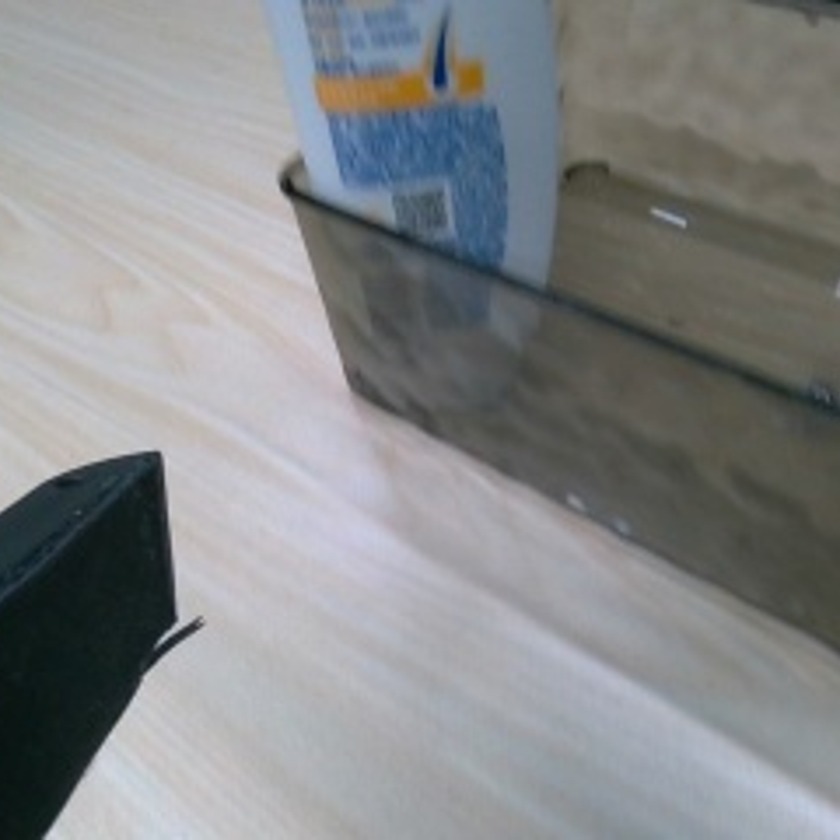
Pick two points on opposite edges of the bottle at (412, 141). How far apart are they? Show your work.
Real size ≈ 6.0 cm
Opposite edges: (302, 141), (558, 141)
Size in the image = 558 − 302 = 256 px
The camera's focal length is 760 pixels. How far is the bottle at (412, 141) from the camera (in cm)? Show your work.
Distance = focal length × real size / size in the image = 760 × 6.0 / 256 = 17.8 cm
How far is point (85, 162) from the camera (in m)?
0.348
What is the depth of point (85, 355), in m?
0.267
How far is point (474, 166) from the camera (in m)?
0.174
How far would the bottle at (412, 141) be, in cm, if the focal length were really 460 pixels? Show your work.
Distance = focal length × real size / size in the image = 460 × 6.0 / 256 = 10.8 cm
